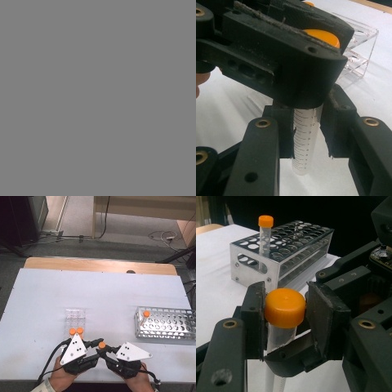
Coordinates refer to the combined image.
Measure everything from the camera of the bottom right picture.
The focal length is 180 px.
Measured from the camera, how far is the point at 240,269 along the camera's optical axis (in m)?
0.31

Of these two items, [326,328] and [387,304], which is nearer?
[326,328]

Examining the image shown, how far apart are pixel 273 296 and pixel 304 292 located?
0.803 ft

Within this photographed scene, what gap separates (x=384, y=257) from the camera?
0.436ft

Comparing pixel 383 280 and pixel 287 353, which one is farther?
pixel 383 280

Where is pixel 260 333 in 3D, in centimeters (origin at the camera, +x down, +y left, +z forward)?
(1.8, 1.5, 7.8)

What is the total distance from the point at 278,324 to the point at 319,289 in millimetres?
28

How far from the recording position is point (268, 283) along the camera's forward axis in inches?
11.40

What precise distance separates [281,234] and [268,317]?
303mm

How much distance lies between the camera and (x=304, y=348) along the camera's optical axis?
10.0 cm

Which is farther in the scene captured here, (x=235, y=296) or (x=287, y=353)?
(x=235, y=296)

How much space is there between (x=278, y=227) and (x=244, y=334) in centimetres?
37.3

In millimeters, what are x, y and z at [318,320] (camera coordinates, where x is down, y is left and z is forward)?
(13, -11, 88)

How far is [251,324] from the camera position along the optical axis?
0.243 ft

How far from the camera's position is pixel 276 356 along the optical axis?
0.10m

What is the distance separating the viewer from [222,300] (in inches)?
11.06

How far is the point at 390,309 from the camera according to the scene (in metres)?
0.10
